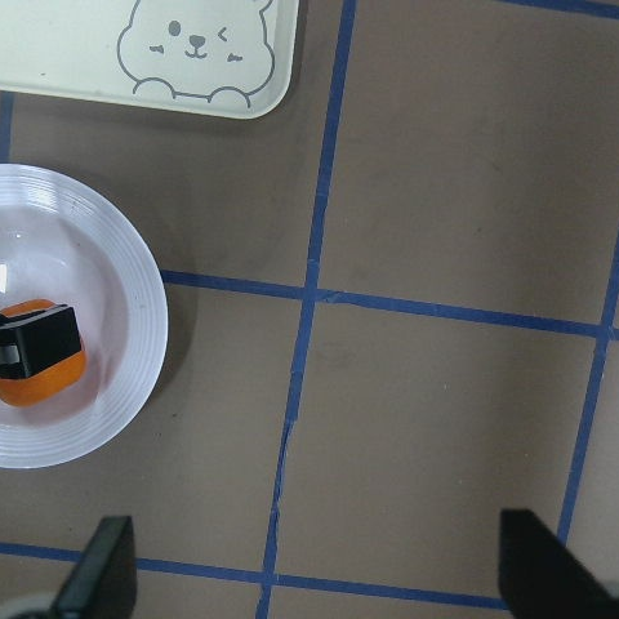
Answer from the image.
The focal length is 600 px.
To tow the orange @ (23,392) closer to the centre of the photo, which side of it should the rope be tied to, left or right?
right
Compared with the spot now at the image centre, does the orange @ (23,392) slip out of the picture later or earlier when the camera turns left?
later
